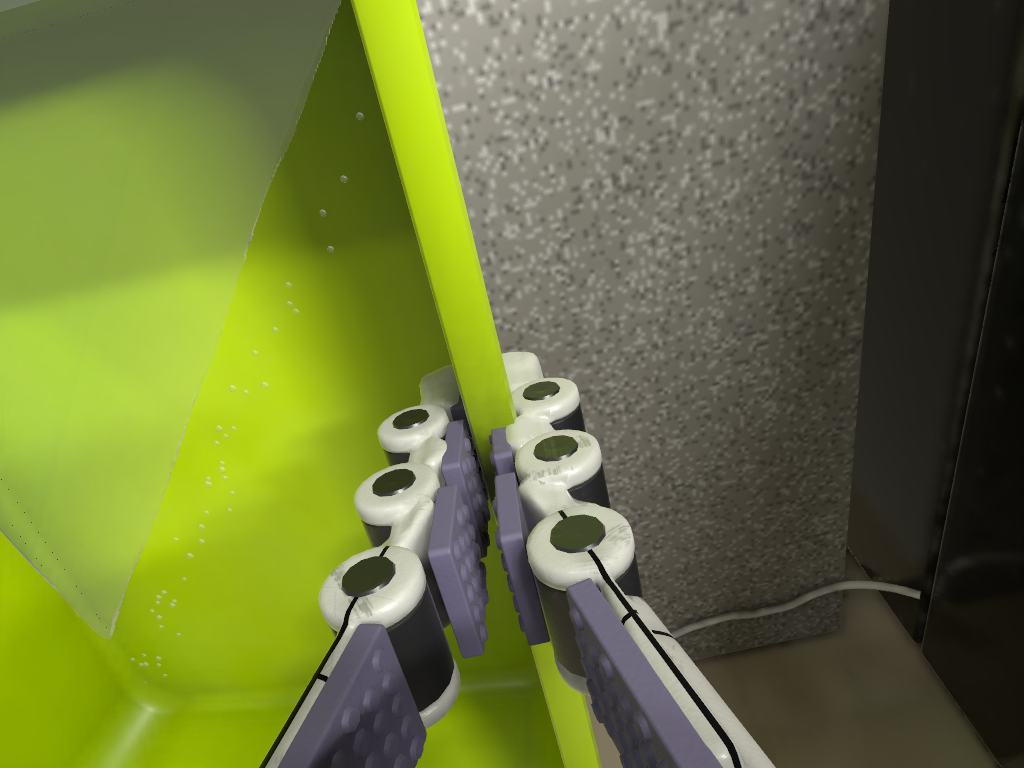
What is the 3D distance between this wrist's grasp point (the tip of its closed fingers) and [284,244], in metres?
0.098

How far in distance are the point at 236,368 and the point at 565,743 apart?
0.153 m

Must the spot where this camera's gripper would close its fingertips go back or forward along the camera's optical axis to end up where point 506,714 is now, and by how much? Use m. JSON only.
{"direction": "forward", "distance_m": 0.110}

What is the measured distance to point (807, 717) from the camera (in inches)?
19.63

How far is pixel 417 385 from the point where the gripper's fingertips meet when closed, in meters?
0.073

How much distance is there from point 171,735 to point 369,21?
1.013 feet

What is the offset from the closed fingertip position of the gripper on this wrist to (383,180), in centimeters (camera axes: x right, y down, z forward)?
(-3.2, -7.0, 4.0)

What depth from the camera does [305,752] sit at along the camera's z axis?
2.73 inches

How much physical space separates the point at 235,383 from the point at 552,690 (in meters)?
0.144

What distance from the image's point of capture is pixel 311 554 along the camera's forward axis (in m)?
0.253

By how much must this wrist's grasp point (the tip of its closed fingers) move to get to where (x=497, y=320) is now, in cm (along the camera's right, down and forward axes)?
(-0.3, -4.7, 22.0)

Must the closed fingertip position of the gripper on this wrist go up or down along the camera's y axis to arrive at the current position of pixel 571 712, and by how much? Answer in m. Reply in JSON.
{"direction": "down", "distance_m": 0.069}

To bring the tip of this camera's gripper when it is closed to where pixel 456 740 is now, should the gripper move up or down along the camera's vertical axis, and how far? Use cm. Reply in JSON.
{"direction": "down", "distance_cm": 12.8}

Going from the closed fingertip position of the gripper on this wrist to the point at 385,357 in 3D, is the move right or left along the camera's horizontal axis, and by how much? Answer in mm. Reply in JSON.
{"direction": "left", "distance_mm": 36}

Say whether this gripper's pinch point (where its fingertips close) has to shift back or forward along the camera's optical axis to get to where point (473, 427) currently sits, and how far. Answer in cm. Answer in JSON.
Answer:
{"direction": "back", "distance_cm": 2.3}

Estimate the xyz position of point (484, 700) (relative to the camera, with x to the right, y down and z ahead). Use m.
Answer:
(-0.011, 0.129, 0.267)

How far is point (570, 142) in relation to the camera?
0.321 metres

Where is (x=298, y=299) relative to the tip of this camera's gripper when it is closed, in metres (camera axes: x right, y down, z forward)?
(-0.062, -0.038, 0.058)

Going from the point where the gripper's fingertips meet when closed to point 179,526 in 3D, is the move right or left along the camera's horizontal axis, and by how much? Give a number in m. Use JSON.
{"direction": "left", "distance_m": 0.123}

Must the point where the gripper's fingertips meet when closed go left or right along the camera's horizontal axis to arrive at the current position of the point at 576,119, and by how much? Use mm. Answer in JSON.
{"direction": "right", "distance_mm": 36}
